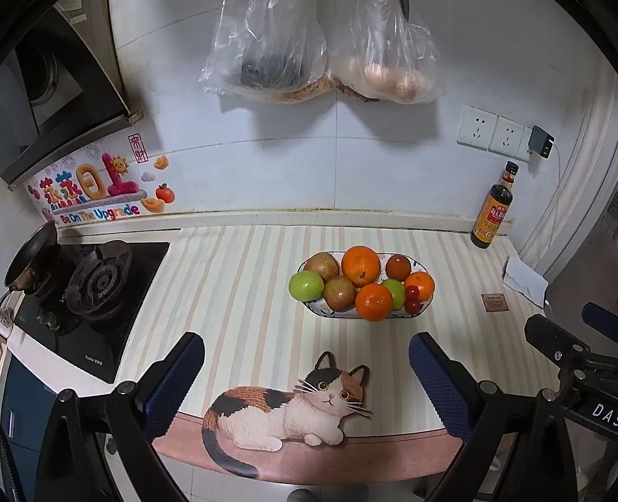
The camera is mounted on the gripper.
Q1. If I'm looking through this camera, how far away is the striped mat located at (x=238, y=293)?
A1. The estimated depth of the striped mat located at (x=238, y=293) from the camera is 20in.

Q2. Give me the depth of the gas hob located at (x=94, y=285).
A2. The camera depth at the gas hob located at (x=94, y=285) is 19in.

Q3. How far is the spot at (x=354, y=166) from where the picture was taken?
A3. The spot at (x=354, y=166) appears at a camera distance of 21in.

Q4. How far into the scene is the spot at (x=453, y=202), counting from the camera?
A4. Along the camera's viewing axis, the spot at (x=453, y=202) is 22in out.

Q5. Has the spot at (x=490, y=105) got more than 29in of space between it and the camera?
A5. no

Q6. Which is farther out, the spot at (x=306, y=227) or the spot at (x=177, y=370)?
A6. Of the spot at (x=306, y=227) and the spot at (x=177, y=370), the more distant from the viewpoint is the spot at (x=306, y=227).

Q7. Is distance camera to the spot at (x=416, y=332) smaller than 13in?
A7. no

Q8. Where along the depth axis is the spot at (x=313, y=112), counting from the camera?
A8. Measured from the camera, the spot at (x=313, y=112) is 17in away.

